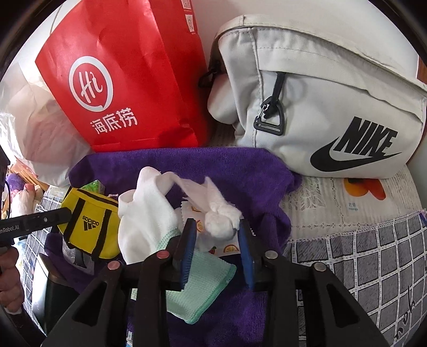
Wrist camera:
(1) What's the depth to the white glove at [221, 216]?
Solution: approximately 11.4 centimetres
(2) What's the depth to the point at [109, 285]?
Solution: approximately 4.9 centimetres
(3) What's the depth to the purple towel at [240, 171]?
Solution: approximately 17.9 centimetres
